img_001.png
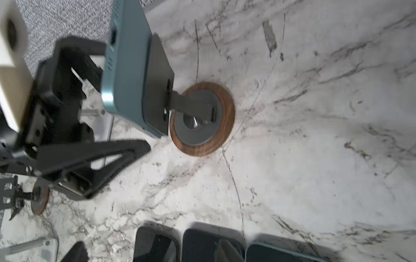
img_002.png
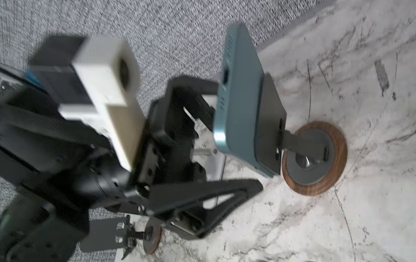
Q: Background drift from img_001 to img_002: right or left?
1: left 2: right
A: 2: right
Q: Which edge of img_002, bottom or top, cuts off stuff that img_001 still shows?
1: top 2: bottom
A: 2: bottom
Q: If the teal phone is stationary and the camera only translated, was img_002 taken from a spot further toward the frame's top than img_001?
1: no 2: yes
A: 2: yes
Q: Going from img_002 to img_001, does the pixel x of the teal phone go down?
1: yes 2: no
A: 1: yes
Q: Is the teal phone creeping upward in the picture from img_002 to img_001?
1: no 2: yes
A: 2: yes
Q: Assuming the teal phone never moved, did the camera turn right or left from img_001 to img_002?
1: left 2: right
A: 1: left
